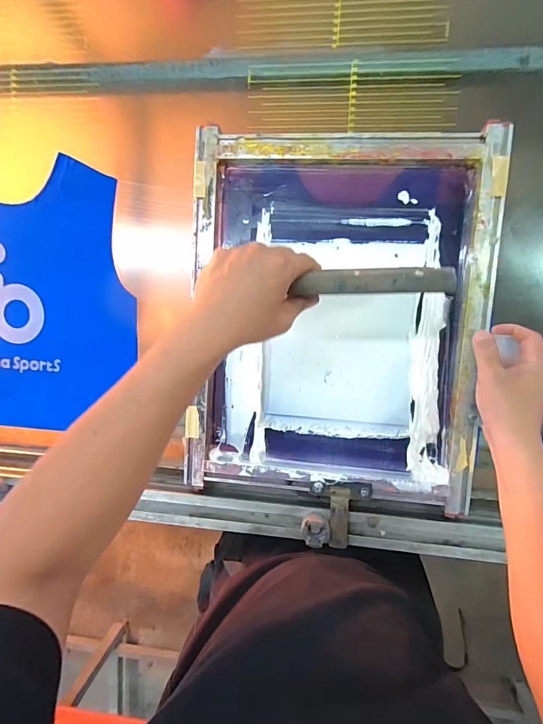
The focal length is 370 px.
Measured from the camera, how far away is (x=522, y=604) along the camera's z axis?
0.33m

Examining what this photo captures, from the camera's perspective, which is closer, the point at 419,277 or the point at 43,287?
the point at 419,277

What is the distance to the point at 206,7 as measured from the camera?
1.22 metres

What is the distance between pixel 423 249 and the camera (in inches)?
19.26

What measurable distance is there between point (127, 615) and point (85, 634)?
15.0cm

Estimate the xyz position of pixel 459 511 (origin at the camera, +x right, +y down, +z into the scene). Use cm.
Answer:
(25.4, 20.2, 49.4)

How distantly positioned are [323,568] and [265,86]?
25.03 inches

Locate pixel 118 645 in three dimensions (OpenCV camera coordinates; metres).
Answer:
(-0.567, 1.054, 1.359)

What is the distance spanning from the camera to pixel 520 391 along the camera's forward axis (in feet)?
1.24

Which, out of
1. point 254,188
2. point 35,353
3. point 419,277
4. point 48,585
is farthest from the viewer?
point 35,353

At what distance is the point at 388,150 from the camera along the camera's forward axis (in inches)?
18.35

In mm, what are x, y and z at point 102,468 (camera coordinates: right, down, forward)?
(-126, 79, 272)

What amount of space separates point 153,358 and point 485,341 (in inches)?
14.27

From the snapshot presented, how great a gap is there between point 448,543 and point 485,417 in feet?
0.70

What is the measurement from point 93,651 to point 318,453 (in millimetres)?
1386

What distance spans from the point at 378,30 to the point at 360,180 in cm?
19.9

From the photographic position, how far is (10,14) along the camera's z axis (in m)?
0.56

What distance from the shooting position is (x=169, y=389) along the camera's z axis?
303 millimetres

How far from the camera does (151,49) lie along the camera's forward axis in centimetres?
115.9

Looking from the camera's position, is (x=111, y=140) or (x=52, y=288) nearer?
(x=52, y=288)

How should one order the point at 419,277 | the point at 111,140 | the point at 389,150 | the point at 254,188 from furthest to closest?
1. the point at 111,140
2. the point at 254,188
3. the point at 389,150
4. the point at 419,277

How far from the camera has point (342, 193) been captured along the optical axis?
0.50 meters

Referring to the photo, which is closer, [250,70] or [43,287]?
[250,70]
